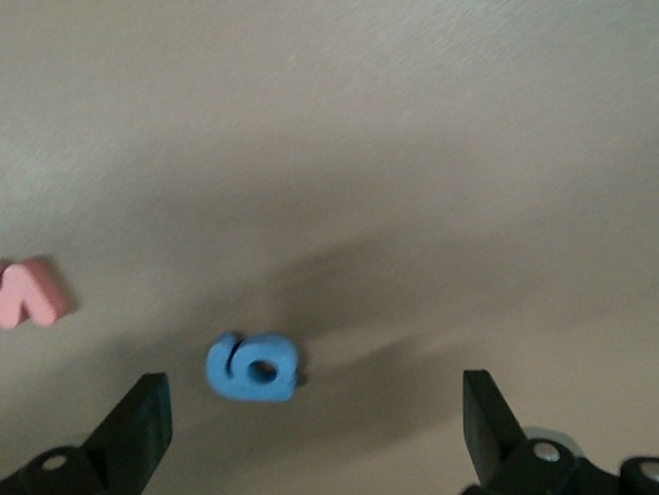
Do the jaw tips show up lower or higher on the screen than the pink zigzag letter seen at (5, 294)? lower
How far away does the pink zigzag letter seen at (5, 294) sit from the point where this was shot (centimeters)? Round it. ~18 centimeters
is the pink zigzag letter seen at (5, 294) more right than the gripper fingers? no
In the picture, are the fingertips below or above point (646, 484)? above
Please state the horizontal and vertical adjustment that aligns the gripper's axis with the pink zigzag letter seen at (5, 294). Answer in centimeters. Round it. left by 11 centimeters, then up by 2 centimeters
